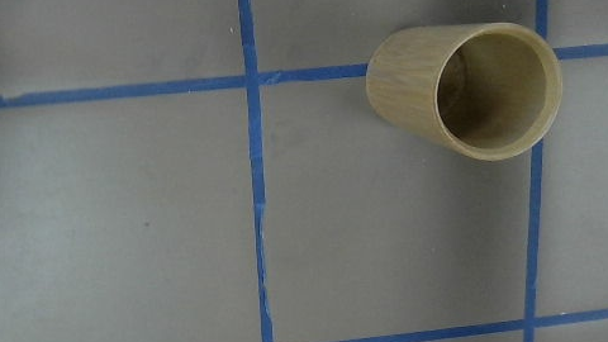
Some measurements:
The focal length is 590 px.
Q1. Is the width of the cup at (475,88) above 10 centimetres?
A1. no

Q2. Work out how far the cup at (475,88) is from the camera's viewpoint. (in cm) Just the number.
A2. 44.2

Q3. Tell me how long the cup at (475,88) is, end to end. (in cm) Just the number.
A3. 14.0

